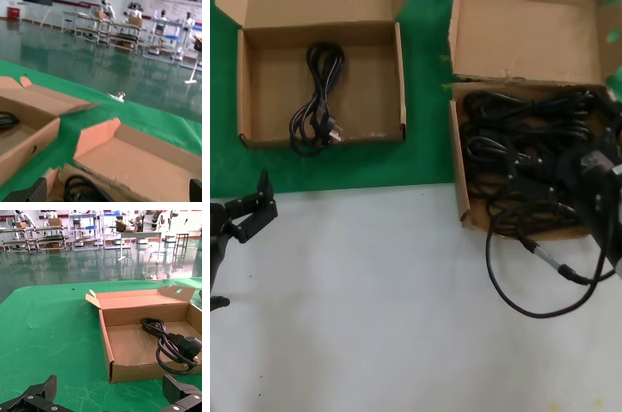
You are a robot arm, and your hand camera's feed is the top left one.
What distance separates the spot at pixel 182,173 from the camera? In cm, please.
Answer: Roughly 40.0 centimeters from the viewpoint.
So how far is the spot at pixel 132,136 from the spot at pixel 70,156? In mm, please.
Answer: Somewhere around 157 millimeters.
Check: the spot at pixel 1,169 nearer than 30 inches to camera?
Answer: yes
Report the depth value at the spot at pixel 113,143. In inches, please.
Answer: 18.0 inches.
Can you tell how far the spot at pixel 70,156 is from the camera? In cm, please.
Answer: Roughly 41.1 centimeters.
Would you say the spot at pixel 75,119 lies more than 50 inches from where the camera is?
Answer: no
